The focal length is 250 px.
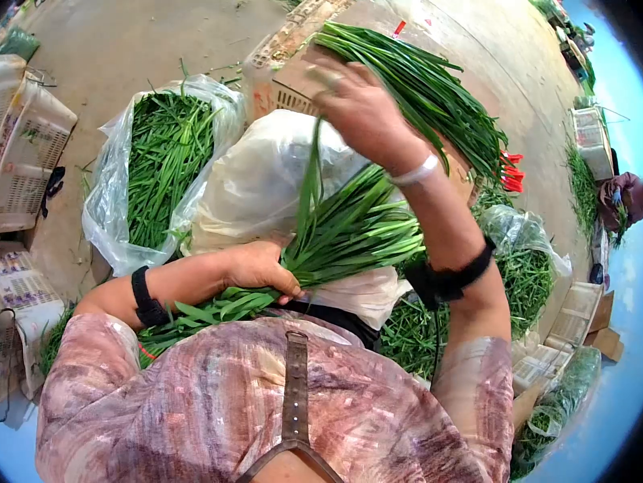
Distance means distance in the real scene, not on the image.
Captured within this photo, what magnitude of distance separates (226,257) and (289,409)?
17.7 centimetres

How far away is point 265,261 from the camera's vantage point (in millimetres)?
270

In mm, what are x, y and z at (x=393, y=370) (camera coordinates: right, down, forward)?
(76, 131, 220)

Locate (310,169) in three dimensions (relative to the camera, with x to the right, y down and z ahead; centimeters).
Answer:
(-1.2, -8.2, 27.6)

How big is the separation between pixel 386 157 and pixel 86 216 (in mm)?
602

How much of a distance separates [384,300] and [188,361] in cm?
30.9

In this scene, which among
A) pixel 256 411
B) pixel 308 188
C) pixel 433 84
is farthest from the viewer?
pixel 433 84

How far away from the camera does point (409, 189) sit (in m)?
0.238

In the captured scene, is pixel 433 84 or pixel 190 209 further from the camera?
pixel 190 209

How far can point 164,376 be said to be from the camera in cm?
13.6

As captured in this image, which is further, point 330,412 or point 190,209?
point 190,209

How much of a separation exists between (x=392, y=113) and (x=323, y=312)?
29.4cm

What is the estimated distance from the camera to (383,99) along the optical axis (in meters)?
0.222

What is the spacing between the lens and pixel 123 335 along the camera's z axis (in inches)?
6.89

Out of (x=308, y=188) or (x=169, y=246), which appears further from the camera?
(x=169, y=246)

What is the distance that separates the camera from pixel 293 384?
17.9 centimetres

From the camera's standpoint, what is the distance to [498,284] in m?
0.212

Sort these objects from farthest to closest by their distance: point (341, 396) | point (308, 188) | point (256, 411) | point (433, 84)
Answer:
1. point (433, 84)
2. point (308, 188)
3. point (341, 396)
4. point (256, 411)

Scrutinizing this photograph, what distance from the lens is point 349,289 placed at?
35.6 cm

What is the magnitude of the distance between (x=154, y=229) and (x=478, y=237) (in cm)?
67.3

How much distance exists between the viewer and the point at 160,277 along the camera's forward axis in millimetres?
239

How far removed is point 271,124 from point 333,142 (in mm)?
95

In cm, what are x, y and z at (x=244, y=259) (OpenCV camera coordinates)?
(-8.6, 2.0, 26.6)
